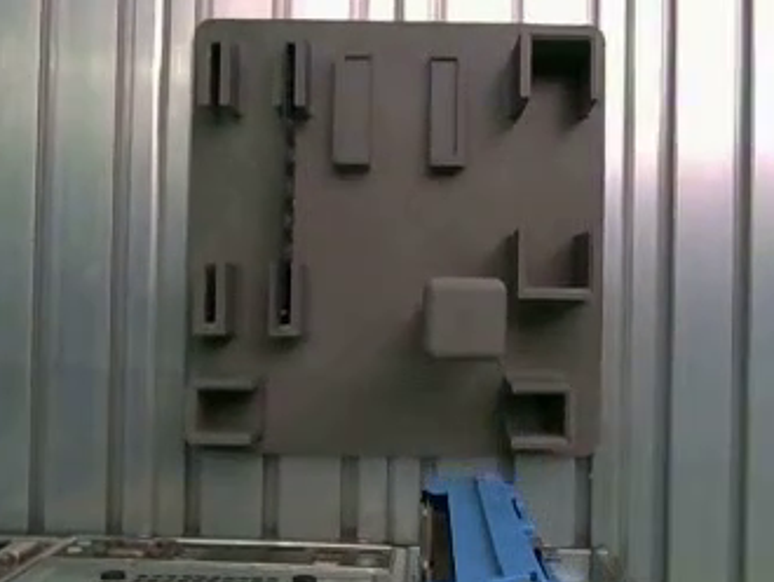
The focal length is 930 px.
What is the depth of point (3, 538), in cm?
45.0
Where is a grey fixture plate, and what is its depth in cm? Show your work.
Pixel: (399, 177)
Endpoints: (392, 453), (398, 23)
Span in the image = √((398 - 392)² + (453 - 23)²) = 430 px
Actual span ≈ 21.4 cm
Distance from the camera = focal length × actual span / span in the image = 930 × 21.4 / 430 = 46.3 cm
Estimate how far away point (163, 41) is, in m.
0.47
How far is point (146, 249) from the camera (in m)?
0.47
